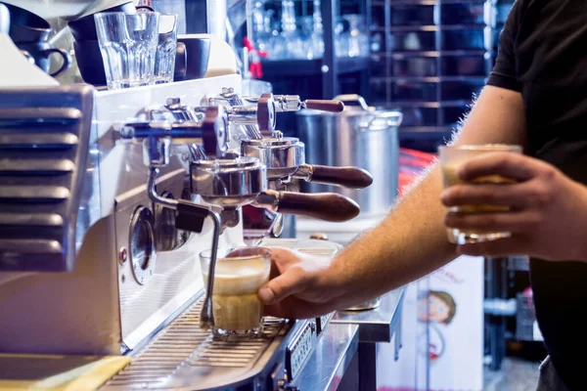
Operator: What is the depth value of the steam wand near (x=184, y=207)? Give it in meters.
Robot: approx. 1.563m
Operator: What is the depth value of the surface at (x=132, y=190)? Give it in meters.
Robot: approx. 1.608m
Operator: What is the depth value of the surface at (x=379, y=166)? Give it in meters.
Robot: approx. 3.014m
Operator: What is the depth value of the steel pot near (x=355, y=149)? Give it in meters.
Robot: approx. 3.000m
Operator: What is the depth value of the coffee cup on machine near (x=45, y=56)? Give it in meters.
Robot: approx. 1.639m
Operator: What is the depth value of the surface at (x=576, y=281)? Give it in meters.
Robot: approx. 1.642m
